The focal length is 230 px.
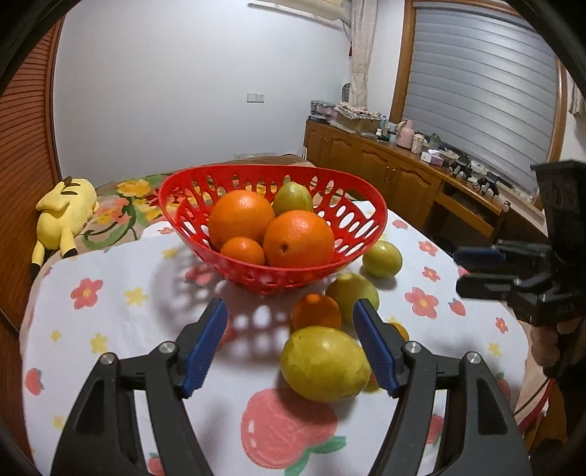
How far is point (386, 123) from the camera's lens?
1.658m

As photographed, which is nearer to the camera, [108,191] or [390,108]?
[108,191]

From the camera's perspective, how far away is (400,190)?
4.577ft

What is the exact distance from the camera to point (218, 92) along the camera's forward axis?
1550 millimetres

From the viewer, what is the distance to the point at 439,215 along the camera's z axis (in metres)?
1.323

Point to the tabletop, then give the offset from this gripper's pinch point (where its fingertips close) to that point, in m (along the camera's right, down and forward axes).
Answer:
(110, 311), offset (-0.199, 0.041, 0.049)

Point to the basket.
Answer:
(370,205)

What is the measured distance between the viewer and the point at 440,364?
6.1cm

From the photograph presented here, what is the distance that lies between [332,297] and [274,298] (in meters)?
0.066

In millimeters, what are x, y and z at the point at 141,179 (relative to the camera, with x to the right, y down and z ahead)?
(-851, -363, 1036)

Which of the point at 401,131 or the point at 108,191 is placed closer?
the point at 108,191

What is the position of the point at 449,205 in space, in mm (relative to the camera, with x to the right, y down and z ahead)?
(950, -226, 1099)

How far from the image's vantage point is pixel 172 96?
4.499 feet

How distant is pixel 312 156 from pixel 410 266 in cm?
209.2

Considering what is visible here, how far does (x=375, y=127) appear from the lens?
1.623m

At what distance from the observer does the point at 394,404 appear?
150 millimetres

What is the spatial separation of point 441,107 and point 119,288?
211.7 cm

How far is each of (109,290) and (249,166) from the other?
10.28 inches

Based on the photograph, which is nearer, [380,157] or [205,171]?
[205,171]
